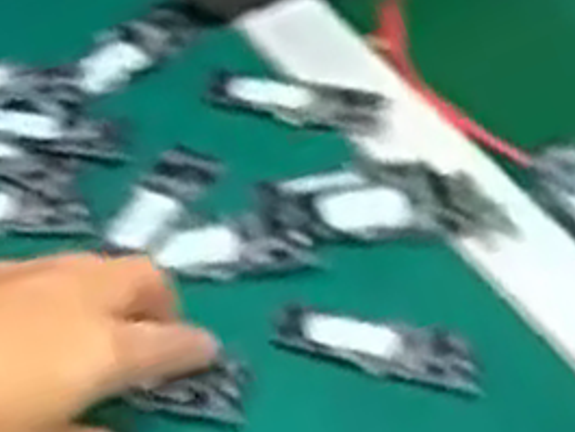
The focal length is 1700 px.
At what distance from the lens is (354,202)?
0.67 metres

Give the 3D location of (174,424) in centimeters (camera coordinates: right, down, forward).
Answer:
(-3.9, 7.3, 59.0)

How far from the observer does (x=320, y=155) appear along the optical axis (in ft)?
2.27

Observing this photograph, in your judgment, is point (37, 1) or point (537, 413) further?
point (37, 1)

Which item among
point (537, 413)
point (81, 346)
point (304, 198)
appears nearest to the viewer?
point (81, 346)

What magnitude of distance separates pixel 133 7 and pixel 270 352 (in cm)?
19.9

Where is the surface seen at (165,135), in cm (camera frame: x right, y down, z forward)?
(-5.0, -3.3, 69.9)

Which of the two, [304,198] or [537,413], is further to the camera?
[304,198]

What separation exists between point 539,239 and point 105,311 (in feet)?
0.98

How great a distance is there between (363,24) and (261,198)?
0.14 meters

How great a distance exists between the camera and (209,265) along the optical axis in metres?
0.64

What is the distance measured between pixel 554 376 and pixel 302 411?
9.1cm

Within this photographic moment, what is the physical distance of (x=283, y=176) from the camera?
0.68m

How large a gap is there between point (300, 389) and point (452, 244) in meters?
0.09

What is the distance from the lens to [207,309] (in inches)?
24.60

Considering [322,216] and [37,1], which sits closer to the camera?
[322,216]

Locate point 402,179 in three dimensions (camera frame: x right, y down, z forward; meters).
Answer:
(0.045, -0.015, 0.680)

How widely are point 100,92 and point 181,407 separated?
0.17 metres

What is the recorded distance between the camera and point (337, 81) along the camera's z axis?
0.74 metres

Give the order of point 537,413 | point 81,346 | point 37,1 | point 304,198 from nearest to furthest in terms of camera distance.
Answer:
point 81,346 → point 537,413 → point 304,198 → point 37,1

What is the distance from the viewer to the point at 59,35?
2.373ft

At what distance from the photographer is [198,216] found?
0.66m

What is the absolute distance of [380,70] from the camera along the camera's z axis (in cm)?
75.3
